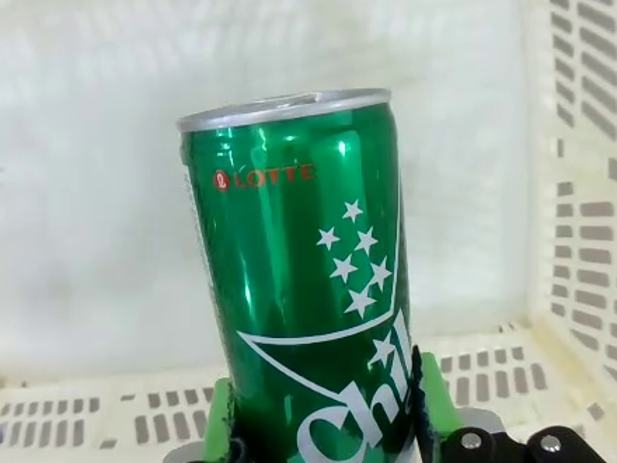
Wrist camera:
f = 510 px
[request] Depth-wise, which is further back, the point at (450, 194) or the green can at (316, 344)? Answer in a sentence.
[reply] Of the point at (450, 194) and the green can at (316, 344), the one sitting further away is the point at (450, 194).
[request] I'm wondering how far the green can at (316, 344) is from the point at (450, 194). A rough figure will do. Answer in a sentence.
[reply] As the crow flies, the point at (450, 194) to the green can at (316, 344) is 19 cm.
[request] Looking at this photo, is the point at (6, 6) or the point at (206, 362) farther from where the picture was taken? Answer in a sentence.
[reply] Comparing the point at (6, 6) with the point at (206, 362), the object at greater depth is the point at (206, 362).
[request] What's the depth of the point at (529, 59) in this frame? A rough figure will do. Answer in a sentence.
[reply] Along the camera's viewing axis, the point at (529, 59) is 25 cm out.
